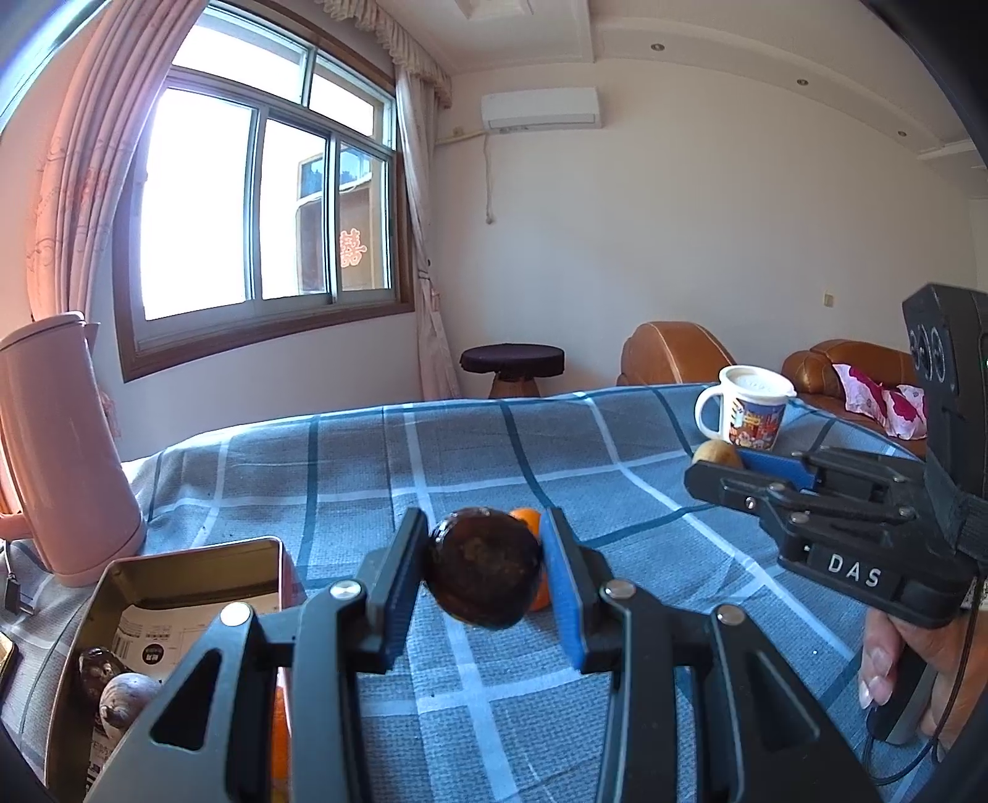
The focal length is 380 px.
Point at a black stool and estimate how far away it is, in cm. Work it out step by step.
Pixel: (513, 365)
Opposite edges: (468, 373), (564, 368)
Size in the image = √((564 − 468)² + (373 − 368)²) = 96 px
Physical size ≈ 54.0 cm
Depth = focal length × physical size / size in the image = 380 × 54.0 / 96 = 213.8 cm
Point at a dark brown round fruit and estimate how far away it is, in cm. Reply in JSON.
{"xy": [485, 575], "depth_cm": 10.3}
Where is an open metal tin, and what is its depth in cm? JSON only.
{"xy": [186, 572], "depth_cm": 18.1}
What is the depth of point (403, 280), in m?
2.223
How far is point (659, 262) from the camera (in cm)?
209.3
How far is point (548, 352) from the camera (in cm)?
211.4
